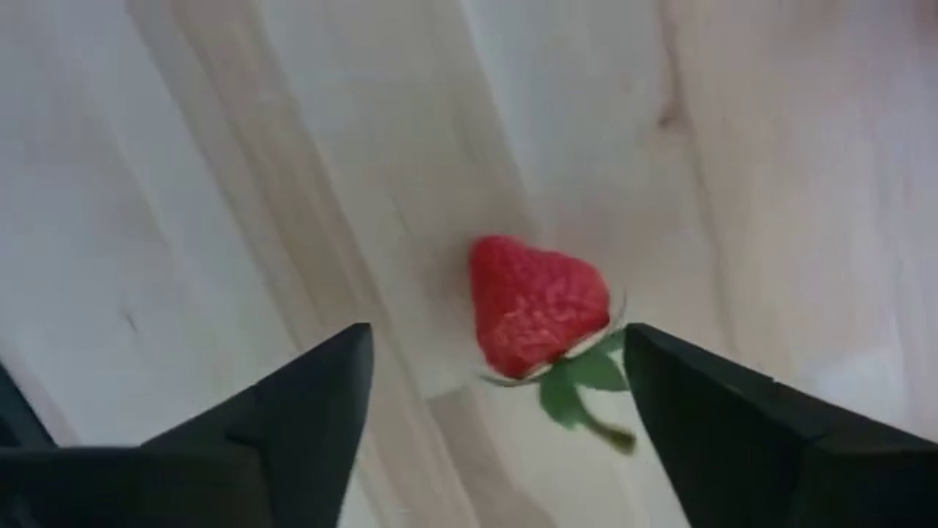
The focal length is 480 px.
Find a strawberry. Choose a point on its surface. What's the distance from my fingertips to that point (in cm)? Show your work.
Where the fingertips would meet: pixel (513, 344), depth ≈ 10.9 cm
Strawberry: pixel (538, 288), depth ≈ 10.8 cm
Forward = object depth - fingertip depth = 10.8 - 10.9 = -0.1 cm
Right of the fingertips ≈ 0.6 cm
Down from the fingertips ≈ -1.3 cm
Straight-line distance = √(forward² + right² + down²) = √((-0.1)² + 0.6² + (-1.3)²) = 1.4 cm
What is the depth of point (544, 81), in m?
0.115
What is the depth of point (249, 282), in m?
0.122
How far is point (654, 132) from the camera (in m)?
0.119
